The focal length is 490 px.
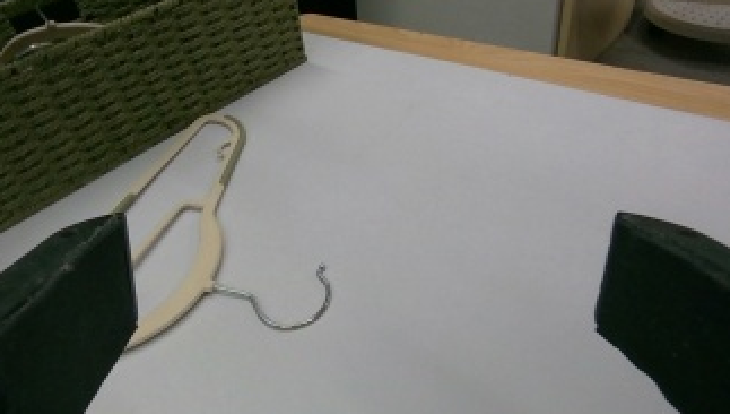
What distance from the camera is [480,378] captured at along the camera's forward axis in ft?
0.828

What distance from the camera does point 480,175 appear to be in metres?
0.376

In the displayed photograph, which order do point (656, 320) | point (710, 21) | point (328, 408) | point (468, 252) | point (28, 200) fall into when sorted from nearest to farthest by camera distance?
point (656, 320) → point (328, 408) → point (468, 252) → point (28, 200) → point (710, 21)

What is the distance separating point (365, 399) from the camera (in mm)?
250

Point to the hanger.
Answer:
(181, 234)

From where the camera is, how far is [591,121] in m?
0.412

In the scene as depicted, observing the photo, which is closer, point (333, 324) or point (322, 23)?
point (333, 324)

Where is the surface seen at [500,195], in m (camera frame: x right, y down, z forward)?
(0.094, -0.008, 0.355)

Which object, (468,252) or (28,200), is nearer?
(468,252)

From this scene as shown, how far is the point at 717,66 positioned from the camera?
160.9cm

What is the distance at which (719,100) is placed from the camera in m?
0.446

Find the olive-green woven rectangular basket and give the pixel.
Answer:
(84, 87)

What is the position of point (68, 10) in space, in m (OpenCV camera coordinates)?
(-0.382, -0.254, 0.594)

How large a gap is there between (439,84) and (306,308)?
0.942ft

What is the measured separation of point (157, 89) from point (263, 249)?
0.214 m

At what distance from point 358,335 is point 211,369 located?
85 mm

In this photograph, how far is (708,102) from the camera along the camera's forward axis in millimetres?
446

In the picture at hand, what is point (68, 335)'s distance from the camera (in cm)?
6.8

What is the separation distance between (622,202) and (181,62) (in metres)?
0.386
